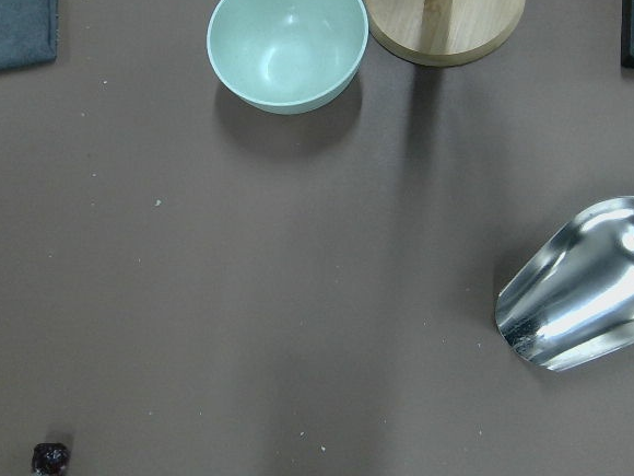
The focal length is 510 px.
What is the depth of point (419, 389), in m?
0.39
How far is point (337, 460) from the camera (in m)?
0.38
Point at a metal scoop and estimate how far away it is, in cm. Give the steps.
Location: (596, 290)
Opposite edges: (568, 223), (618, 348)
Apparent size = √((618 − 568)² + (348 − 223)²) = 135 px
True size ≈ 9.4 cm
Distance from the camera = focal length × true size ÷ apparent size = 510 × 9.4 ÷ 135 = 35.5 cm
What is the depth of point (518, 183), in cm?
41.8
